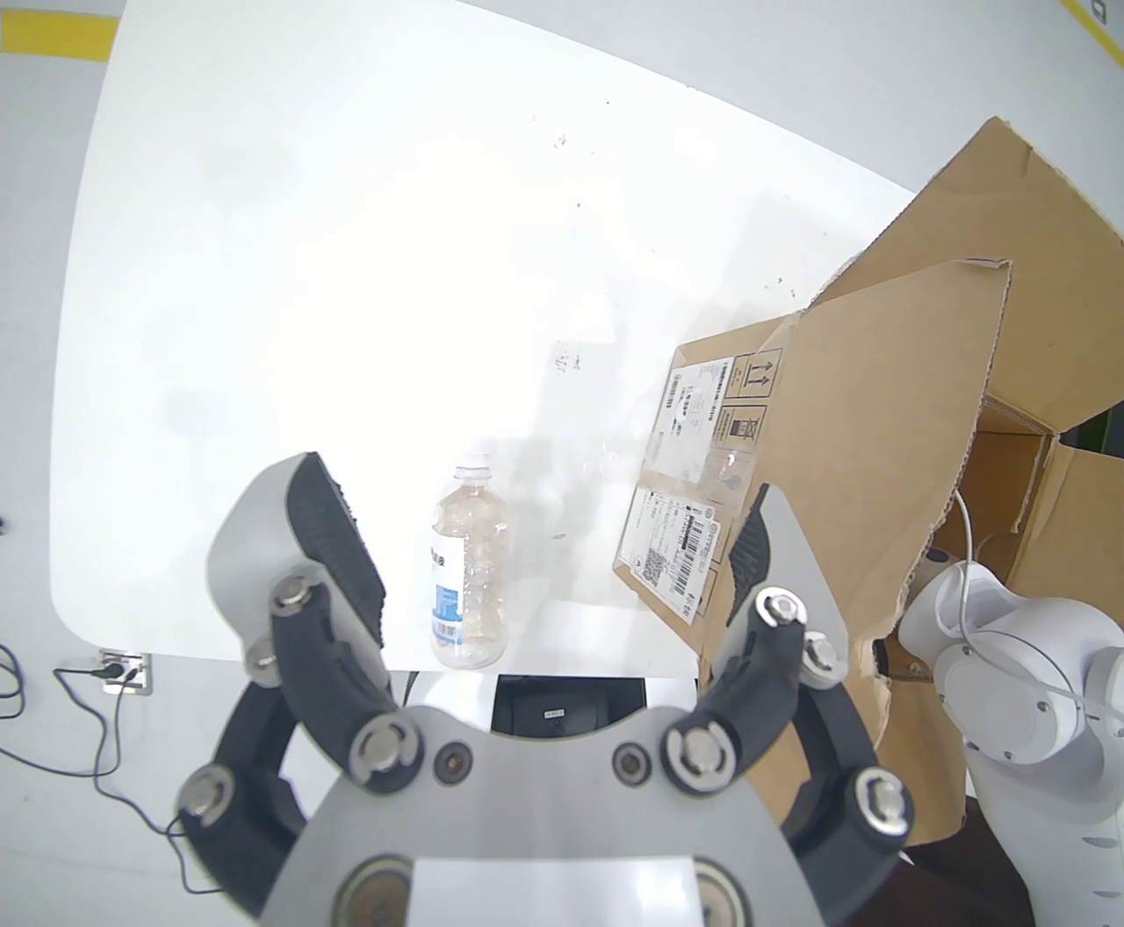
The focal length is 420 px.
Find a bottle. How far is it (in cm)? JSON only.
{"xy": [470, 522], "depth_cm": 34.2}
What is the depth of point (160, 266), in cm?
30.3
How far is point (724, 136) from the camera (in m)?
0.39
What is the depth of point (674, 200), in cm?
39.2
